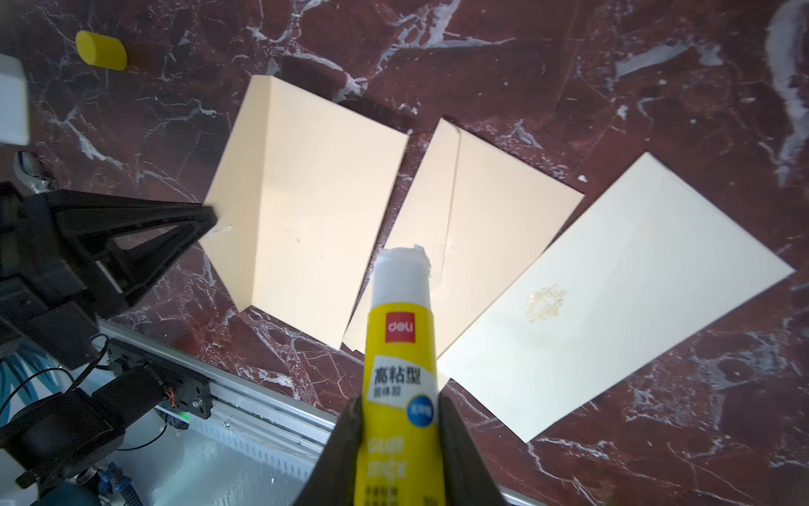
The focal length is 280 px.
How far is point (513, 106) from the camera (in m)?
0.191
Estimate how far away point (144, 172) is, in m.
0.317
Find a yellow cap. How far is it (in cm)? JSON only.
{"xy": [102, 51], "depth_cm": 25.8}
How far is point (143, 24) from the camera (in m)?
0.258
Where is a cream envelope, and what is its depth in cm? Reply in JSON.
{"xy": [653, 264], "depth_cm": 19.3}
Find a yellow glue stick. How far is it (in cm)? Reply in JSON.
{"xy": [400, 457], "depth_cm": 7.1}
